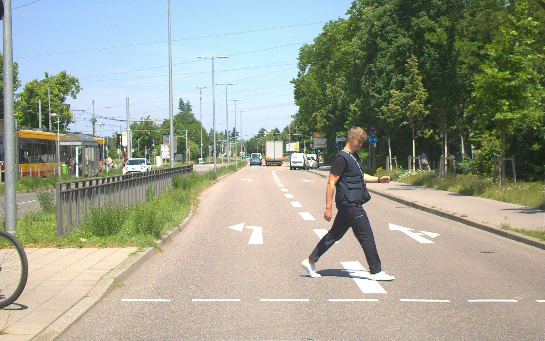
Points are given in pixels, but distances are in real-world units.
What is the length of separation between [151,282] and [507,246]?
7.09 m

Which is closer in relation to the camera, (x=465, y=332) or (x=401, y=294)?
(x=465, y=332)

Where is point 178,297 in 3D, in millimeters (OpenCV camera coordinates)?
(-968, 1358, 10171)

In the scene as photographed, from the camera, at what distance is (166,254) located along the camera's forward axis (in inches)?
579

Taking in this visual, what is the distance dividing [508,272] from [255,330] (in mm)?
5334

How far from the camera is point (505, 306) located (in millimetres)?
9691

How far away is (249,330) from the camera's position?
831cm

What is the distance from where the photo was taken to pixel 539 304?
988 cm

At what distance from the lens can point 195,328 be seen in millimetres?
8413

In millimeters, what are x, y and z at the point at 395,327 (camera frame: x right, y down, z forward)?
(1103, 1403, 8583)

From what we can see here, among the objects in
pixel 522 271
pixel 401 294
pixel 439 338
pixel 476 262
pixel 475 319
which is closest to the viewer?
pixel 439 338

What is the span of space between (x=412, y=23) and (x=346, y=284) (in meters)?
49.7

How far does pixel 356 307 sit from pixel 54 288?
10.6ft

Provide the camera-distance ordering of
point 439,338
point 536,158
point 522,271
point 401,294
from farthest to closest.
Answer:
point 536,158 > point 522,271 > point 401,294 > point 439,338

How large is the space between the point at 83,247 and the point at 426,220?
10120 millimetres

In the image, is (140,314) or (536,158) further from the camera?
(536,158)

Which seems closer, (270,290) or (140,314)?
(140,314)

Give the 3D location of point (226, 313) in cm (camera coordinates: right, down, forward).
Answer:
(-41, 137, 916)

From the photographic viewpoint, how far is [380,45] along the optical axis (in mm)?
62887

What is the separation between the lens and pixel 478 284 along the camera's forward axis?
11267mm

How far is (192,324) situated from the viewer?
344 inches

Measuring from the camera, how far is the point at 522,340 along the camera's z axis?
314 inches

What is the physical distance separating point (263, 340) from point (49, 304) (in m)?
2.58
